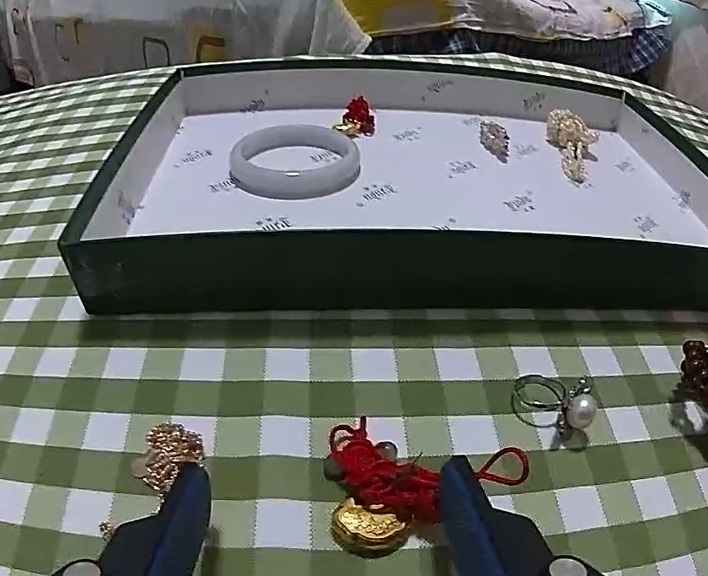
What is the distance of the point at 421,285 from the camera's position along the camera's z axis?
0.607 feet

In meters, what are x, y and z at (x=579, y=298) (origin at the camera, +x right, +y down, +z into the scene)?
(0.091, 0.002, 0.194)

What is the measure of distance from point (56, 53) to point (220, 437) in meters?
1.436

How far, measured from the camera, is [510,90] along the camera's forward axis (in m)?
0.341

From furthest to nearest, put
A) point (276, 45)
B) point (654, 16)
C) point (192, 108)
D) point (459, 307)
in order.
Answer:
point (654, 16) > point (276, 45) > point (192, 108) > point (459, 307)

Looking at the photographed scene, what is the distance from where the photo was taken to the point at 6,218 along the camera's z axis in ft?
0.785

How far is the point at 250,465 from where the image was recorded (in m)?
0.140

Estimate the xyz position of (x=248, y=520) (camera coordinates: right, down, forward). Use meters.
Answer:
(-0.028, 0.062, 0.126)

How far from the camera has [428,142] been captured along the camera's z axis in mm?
304

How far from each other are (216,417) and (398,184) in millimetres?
158

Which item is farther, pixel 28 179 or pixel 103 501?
pixel 28 179

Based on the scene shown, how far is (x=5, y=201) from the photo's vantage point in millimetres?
254

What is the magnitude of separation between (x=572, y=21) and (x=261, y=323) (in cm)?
108.3

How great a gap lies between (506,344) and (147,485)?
12.9cm

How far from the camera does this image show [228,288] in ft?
0.589

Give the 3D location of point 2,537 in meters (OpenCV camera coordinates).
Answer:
(-0.102, 0.070, 0.111)

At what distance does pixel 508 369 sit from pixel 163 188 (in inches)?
7.49

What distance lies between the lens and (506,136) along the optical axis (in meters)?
0.304

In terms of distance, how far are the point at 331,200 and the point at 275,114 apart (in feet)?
0.393

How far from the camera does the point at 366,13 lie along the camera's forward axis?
56.2cm

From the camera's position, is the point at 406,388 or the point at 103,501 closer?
the point at 103,501

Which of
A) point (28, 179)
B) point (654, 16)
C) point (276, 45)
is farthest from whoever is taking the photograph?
point (654, 16)

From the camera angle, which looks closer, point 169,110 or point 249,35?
point 169,110
